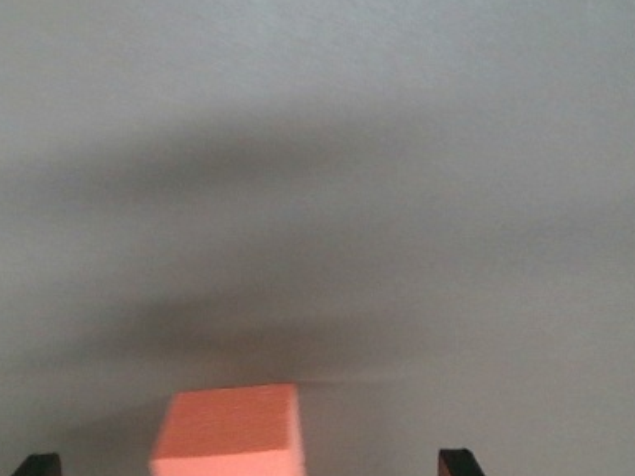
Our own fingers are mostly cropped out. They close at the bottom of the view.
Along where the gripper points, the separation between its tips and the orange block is 106 mm.
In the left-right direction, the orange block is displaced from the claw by 17 mm to the left.
